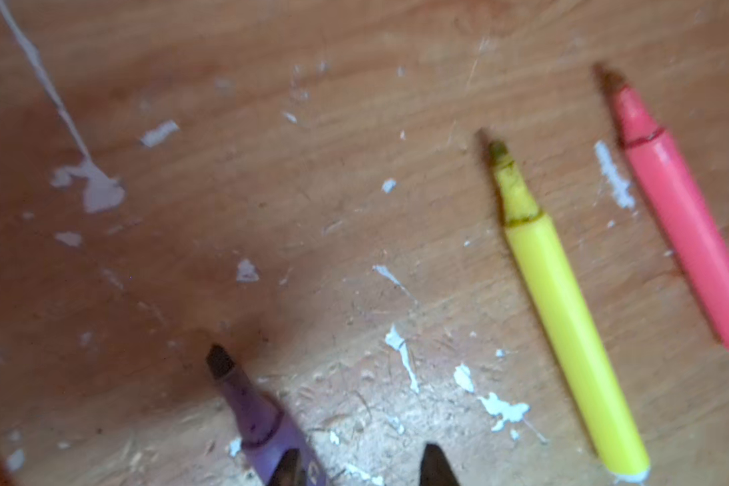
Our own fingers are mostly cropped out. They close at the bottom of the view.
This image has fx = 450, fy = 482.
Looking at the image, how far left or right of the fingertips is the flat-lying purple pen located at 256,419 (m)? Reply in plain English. The lateral offset of the flat-lying purple pen located at 256,419 from the gripper fingertips is 0.025 m left.
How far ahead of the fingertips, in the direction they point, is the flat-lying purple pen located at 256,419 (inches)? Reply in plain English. Depth-wise, along the approach, the flat-lying purple pen located at 256,419 lies in front of the fingers by 1.0 in.
